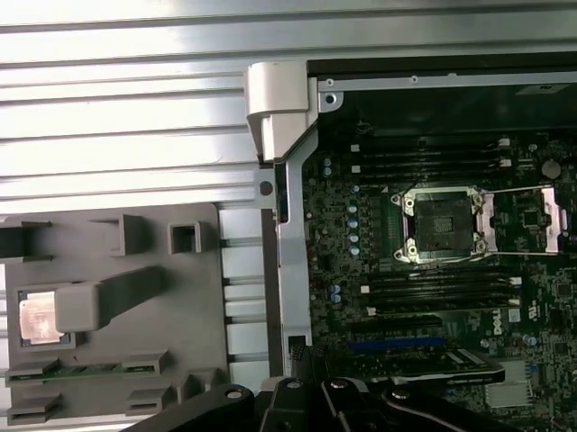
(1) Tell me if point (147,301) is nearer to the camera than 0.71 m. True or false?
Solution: true
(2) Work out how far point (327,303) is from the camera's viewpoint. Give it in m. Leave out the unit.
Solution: 0.352
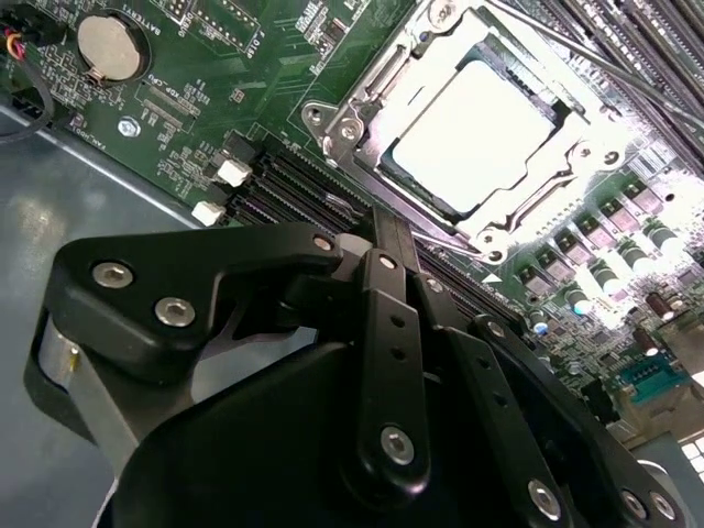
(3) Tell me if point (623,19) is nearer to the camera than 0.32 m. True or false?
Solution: true
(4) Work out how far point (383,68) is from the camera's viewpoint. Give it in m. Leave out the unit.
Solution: 0.142
